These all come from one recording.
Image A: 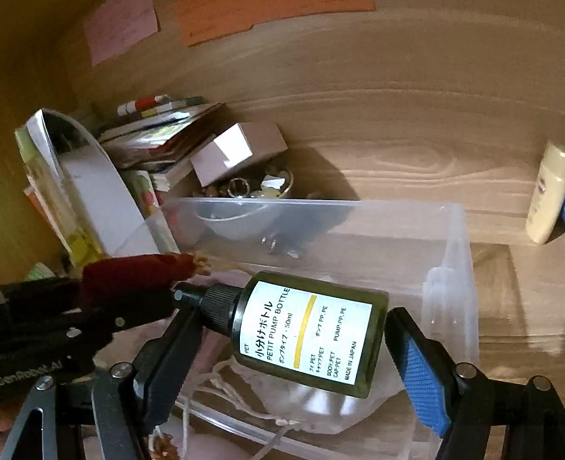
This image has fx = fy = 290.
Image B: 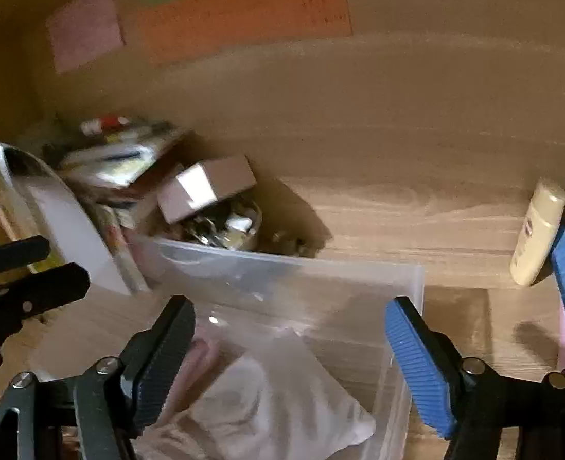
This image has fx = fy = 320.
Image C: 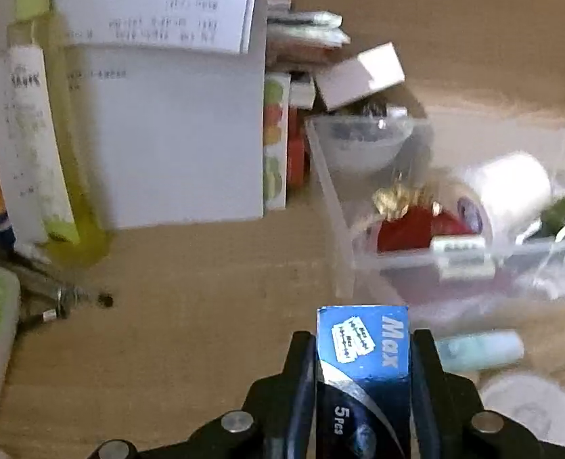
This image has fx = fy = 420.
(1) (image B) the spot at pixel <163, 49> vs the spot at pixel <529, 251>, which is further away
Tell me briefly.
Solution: The spot at pixel <163, 49> is further away.
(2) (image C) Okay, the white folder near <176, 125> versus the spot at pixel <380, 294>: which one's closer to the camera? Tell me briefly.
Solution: It looks like the spot at pixel <380, 294> is nearer.
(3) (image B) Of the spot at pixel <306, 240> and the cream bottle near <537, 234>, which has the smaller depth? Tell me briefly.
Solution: Going with the cream bottle near <537, 234>.
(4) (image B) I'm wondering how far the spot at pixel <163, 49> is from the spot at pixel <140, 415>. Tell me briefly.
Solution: Just about 31.6 cm.
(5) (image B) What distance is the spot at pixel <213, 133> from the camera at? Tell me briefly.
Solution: 31.2 cm or so.
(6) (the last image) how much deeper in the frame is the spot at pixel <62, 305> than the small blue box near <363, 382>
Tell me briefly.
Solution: It's 14.0 cm deeper.
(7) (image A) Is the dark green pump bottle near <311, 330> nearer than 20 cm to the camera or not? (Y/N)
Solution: Y
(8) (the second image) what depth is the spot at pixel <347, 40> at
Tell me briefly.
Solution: I'd estimate 21.6 cm.
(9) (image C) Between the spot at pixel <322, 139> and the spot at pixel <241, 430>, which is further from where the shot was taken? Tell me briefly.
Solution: The spot at pixel <322, 139> is the more distant one.
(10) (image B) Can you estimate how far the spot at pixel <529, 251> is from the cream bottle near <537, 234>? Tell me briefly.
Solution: It's about 2.1 cm.
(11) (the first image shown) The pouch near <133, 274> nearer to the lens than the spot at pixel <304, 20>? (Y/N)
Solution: Y
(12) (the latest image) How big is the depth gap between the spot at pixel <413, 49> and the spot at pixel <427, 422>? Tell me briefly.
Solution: Approximately 29.9 cm.
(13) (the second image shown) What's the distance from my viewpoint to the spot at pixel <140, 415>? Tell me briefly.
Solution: 6.2 cm from the camera.
